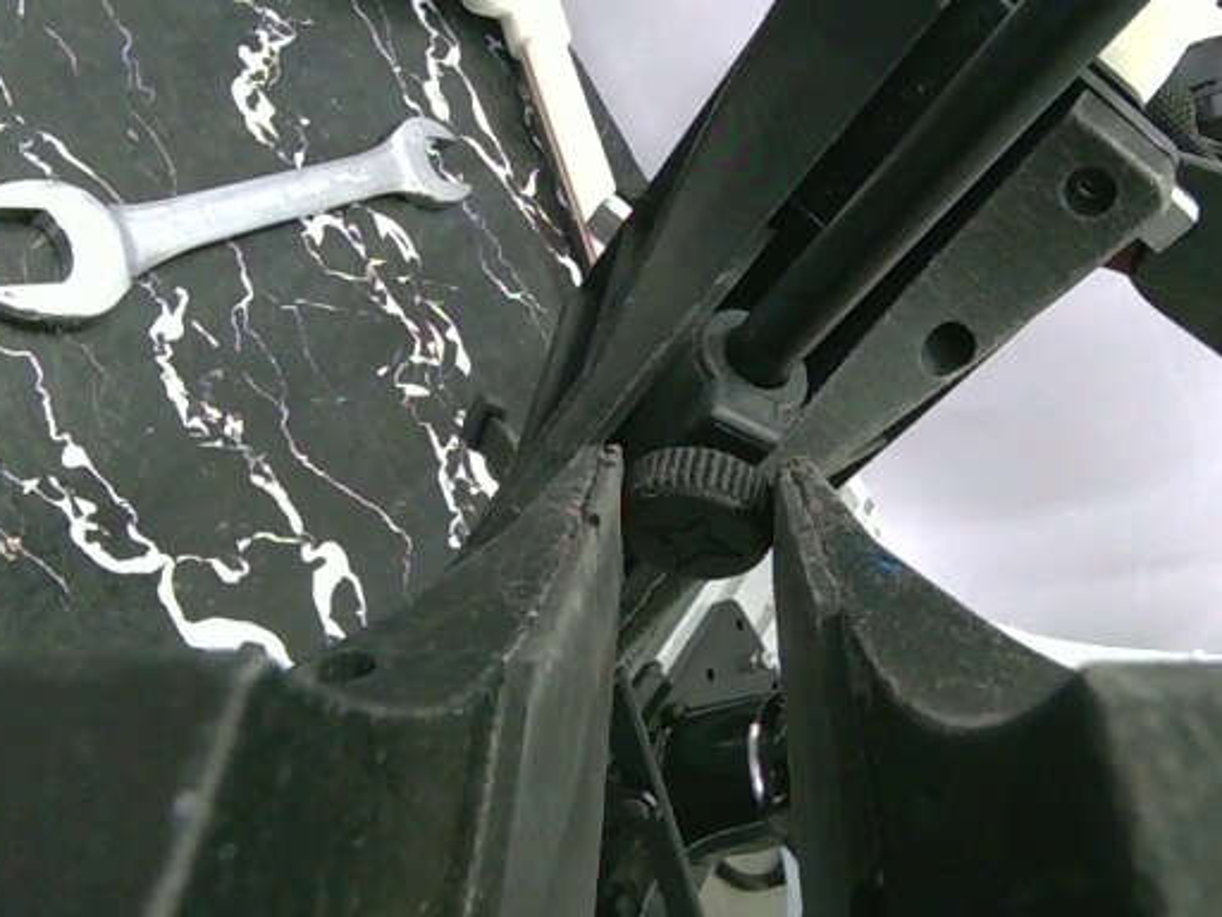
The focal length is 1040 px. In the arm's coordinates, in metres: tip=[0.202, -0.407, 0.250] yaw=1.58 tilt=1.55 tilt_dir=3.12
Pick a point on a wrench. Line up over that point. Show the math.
Wrench: pixel (115, 237)
Going straight down, the gripper lands at: (695, 476)
Offset right in the picture: about -0.027 m
Offset up in the picture: about 0.152 m
Picture right, in the arm's axes = (cos(yaw), sin(yaw)) = (cos(1.58), sin(1.58)) = (-0.009, 1.000)
Picture up, in the arm's axes = (-sin(yaw), cos(yaw)) = (-1.000, -0.009)
Move = offset right * picture right + offset up * picture up = -0.027 * (-0.009, 1.000) + 0.152 * (-1.000, -0.009) = (-0.152, -0.028) m
Target = tip + move = (0.202, -0.407) + (-0.152, -0.028) = (0.050, -0.435) m
Length of the move = sqrt((-0.152)^2 + (-0.028)^2) = 0.155 m
Lined up before moving (within 0.02 m)? 0.155 >= 0.02, so no
